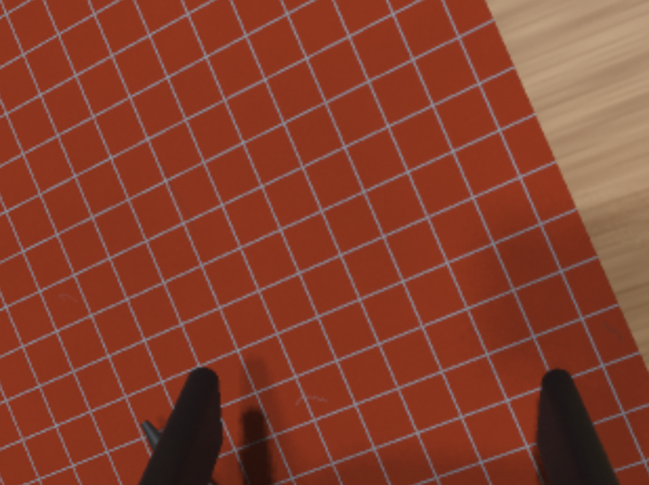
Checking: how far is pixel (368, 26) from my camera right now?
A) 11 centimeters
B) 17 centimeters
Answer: B
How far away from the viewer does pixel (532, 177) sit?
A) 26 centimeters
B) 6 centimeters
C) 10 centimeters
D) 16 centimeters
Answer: D
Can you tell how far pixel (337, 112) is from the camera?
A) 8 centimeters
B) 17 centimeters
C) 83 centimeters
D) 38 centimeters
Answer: B
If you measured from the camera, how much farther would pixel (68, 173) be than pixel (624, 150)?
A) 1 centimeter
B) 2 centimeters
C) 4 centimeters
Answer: C
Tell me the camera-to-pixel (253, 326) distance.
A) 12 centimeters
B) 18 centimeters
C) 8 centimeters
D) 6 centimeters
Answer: B
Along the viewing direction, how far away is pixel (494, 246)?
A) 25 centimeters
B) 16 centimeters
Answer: B
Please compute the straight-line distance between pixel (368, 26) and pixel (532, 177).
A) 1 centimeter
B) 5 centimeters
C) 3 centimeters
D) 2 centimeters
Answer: B
